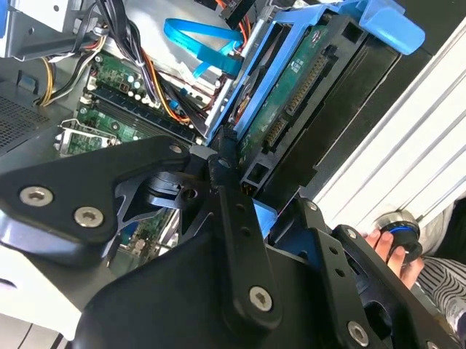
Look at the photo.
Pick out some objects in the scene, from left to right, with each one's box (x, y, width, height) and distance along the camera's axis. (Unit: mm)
- black wire bundle: [51, 52, 42, 48]; 334 mm
- green computer motherboard: [60, 54, 115, 222]; 451 mm
- black wire bundle: [70, 4, 26, 50]; 259 mm
- black wire bundle: [96, 0, 61, 101]; 264 mm
- blue flat cable: [164, 18, 78, 59]; 173 mm
- blue flat cable: [192, 41, 49, 38]; 288 mm

